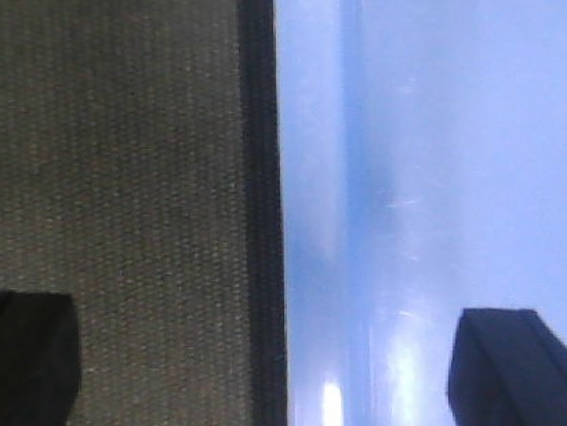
pixel (x=329, y=150) z distance from camera: 17.7 cm
depth excess of pixel (x=48, y=130) over pixel (x=533, y=401): 12.1 cm
lens-to-pixel (x=449, y=48) distance: 21.2 cm
